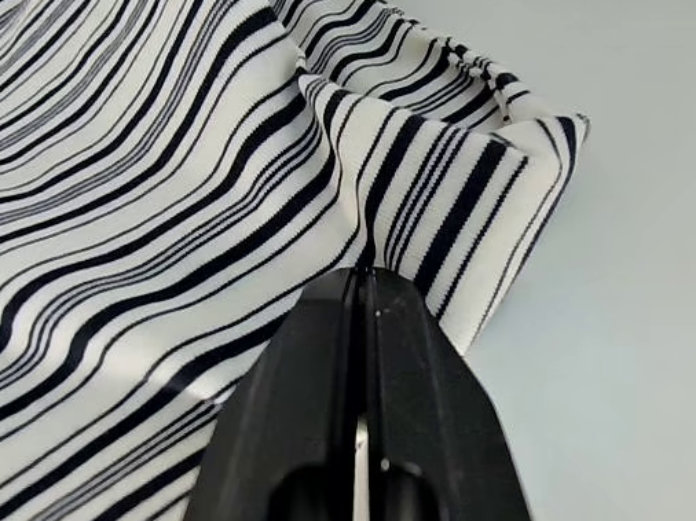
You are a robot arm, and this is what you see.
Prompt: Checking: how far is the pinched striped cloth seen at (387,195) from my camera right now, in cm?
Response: 9.7 centimetres

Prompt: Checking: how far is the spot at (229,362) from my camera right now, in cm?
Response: 10.0 centimetres

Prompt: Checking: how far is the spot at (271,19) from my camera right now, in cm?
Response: 13.1 centimetres

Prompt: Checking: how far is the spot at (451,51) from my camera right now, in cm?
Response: 13.8 centimetres

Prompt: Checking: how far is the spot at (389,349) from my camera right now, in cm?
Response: 6.4 centimetres

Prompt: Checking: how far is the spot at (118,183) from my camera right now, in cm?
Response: 13.6 centimetres

